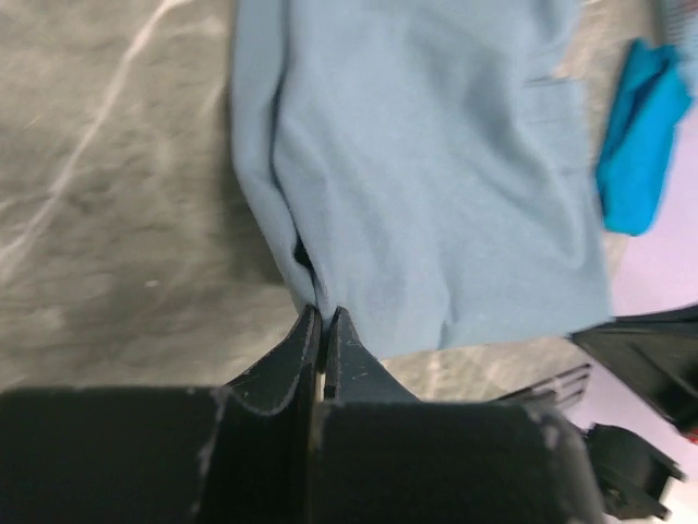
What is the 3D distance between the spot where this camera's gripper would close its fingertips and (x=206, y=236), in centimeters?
6.6

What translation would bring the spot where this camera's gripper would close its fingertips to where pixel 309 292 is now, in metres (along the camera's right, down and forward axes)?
(-0.008, -0.008, 0.004)

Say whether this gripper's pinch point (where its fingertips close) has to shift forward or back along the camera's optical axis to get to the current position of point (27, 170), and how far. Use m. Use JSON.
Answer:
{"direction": "back", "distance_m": 0.020}

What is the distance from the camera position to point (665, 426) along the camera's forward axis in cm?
67.5

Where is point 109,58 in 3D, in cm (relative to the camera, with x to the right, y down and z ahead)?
(-7.7, -6.6, 13.6)

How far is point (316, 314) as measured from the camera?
0.435 feet

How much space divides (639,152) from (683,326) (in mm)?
318

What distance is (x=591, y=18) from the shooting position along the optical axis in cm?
37.0

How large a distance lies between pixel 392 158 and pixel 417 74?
0.162ft

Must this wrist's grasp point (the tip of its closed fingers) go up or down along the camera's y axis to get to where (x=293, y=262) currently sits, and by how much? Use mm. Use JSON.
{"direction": "up", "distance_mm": 19}

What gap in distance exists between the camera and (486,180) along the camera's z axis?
0.257 metres

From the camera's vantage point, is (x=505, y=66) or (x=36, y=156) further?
(x=505, y=66)

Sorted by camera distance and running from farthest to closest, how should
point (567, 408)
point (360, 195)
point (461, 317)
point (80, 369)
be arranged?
point (567, 408)
point (461, 317)
point (360, 195)
point (80, 369)

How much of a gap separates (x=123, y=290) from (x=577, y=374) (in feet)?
2.395

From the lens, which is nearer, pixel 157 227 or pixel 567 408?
pixel 157 227

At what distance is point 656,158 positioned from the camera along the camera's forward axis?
1.763 feet

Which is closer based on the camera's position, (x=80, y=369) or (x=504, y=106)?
(x=80, y=369)

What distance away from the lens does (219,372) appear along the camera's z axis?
20.1cm

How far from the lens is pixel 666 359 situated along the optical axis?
0.268 metres

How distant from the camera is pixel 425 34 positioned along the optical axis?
22.1cm

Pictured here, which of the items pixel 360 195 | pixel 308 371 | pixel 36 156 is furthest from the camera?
pixel 360 195

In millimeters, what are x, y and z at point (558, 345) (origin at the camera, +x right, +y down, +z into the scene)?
(289, 110, 580)

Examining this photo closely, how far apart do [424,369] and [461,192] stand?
6.06 inches

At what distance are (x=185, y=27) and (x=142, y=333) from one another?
0.115 m

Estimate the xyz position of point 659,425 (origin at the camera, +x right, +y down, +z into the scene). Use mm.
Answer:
(503, 259, 681)

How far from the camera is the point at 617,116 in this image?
1.508 feet

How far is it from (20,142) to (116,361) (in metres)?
0.084
